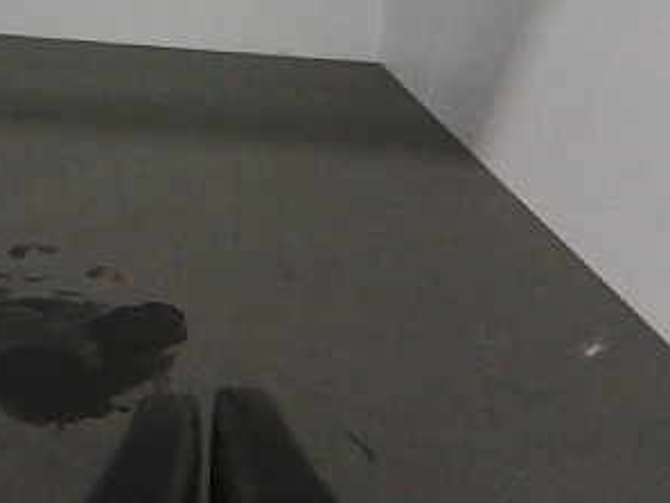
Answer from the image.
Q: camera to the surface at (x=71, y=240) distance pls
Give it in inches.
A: Approximately 20.0 inches.
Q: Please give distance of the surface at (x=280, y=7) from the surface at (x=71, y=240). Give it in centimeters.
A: The distance is about 52.9 centimeters.
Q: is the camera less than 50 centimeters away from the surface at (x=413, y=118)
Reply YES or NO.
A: NO
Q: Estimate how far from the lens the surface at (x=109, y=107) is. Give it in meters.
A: About 0.748 meters.
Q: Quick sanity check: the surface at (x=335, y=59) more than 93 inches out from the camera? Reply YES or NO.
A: NO
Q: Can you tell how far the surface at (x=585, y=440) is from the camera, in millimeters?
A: Roughly 395 millimeters.
